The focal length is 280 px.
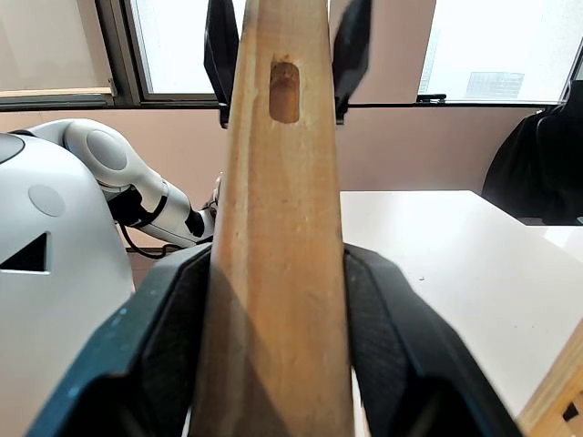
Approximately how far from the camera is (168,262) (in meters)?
0.08

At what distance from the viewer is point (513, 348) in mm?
392

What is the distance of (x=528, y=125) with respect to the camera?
42.77 inches

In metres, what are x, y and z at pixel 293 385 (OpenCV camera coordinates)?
(0.002, 0.038, 0.070)

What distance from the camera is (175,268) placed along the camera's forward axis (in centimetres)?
7.5

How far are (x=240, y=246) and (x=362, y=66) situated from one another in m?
0.11

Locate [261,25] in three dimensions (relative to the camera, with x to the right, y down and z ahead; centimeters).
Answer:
(-1.1, -8.9, 11.8)

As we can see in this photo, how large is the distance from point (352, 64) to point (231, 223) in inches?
4.10

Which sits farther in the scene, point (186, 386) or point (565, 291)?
point (565, 291)

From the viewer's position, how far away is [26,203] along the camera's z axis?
17.1 centimetres

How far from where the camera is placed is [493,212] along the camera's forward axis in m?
0.74

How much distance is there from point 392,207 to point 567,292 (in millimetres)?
406

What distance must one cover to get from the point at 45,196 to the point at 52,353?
0.10 m

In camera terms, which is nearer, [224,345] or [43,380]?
[224,345]

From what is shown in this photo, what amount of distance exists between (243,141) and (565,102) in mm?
1495

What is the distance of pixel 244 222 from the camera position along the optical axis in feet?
0.28

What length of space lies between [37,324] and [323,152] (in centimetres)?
19.7

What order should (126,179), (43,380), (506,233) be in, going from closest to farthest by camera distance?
(43,380), (126,179), (506,233)

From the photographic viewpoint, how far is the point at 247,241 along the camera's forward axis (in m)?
0.08

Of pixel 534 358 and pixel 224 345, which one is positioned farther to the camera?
pixel 534 358

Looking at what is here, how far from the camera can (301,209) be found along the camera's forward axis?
0.09 metres

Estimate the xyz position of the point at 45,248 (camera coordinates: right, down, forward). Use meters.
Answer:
(-0.154, 0.008, 0.175)

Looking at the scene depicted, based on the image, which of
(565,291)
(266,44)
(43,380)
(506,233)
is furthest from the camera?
(506,233)
